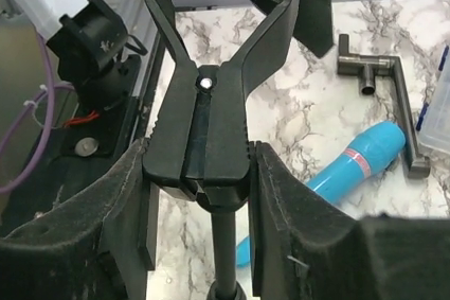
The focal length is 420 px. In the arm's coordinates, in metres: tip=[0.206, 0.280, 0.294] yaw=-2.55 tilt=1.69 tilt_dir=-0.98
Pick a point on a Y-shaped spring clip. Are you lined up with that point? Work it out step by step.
Y-shaped spring clip: at (199, 141)
Where the gripper would land if lowered vertically: (209, 150)
Offset right in the picture ≈ -0.002 m
Offset up in the picture ≈ -0.010 m (as if seen from straight overhead; perspective puts the point's pixel above the landing spot)
Picture right, in the arm's axes = (cos(yaw), sin(yaw)) = (cos(-2.55), sin(-2.55)) = (-0.830, -0.558)
Picture up, in the arm's axes = (-sin(yaw), cos(yaw)) = (0.558, -0.830)
Move = offset right × picture right + offset up × picture up = -0.002 × (-0.830, -0.558) + (-0.010) × (0.558, -0.830) = (-0.004, 0.009) m
Goal = tip + move = (0.206, 0.280) + (-0.004, 0.009) = (0.202, 0.289) m
Distance to move = √((-0.004)² + 0.009²) = 0.010 m
Lined up (within 0.02 m)? 0.010 < 0.02, so yes
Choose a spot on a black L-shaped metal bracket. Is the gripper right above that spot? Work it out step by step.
Black L-shaped metal bracket: at (401, 101)
Where the gripper would land if lowered vertically: (209, 150)
Offset right in the picture ≈ 0.207 m
Offset up in the picture ≈ 0.278 m
Picture right, in the arm's axes = (cos(yaw), sin(yaw)) = (cos(-2.55), sin(-2.55)) = (-0.830, -0.558)
Picture up, in the arm's axes = (-sin(yaw), cos(yaw)) = (0.558, -0.830)
Move = offset right × picture right + offset up × picture up = 0.207 × (-0.830, -0.558) + 0.278 × (0.558, -0.830) = (-0.017, -0.346) m
Goal = tip + move = (0.206, 0.280) + (-0.017, -0.346) = (0.189, -0.066) m
Distance to move = √((-0.017)² + (-0.346)²) = 0.346 m
Lined up (within 0.02 m)? 0.346 ≥ 0.02, so no
